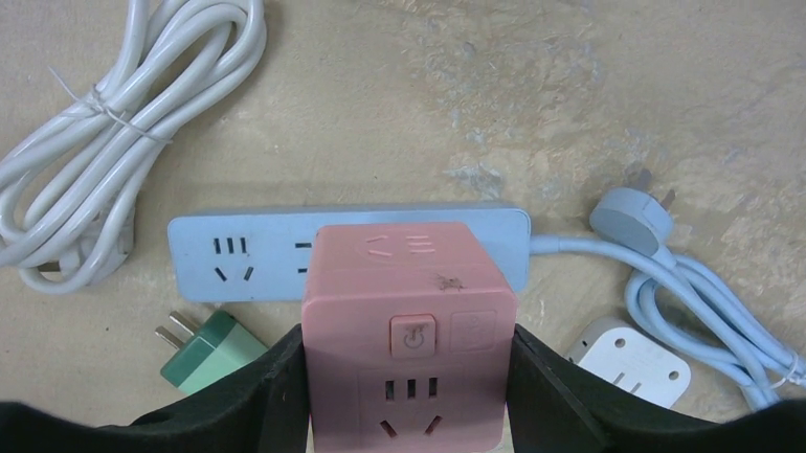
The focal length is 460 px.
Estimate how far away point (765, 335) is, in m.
0.24
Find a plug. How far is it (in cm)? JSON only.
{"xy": [220, 347], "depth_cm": 23.4}
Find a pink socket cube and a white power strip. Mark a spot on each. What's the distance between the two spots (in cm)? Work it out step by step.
Pink socket cube: pixel (408, 300), depth ≈ 11.7 cm
White power strip: pixel (614, 353), depth ≈ 25.2 cm
Offset in the image plane ≈ 11.9 cm
Depth offset = 25.2 - 11.7 = 13.5 cm
Distance = sqrt(offset in the image plane^2 + depth offset^2) = sqrt(11.9^2 + 13.5^2) = 18.0 cm
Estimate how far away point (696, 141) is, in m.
0.23
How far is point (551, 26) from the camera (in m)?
0.22
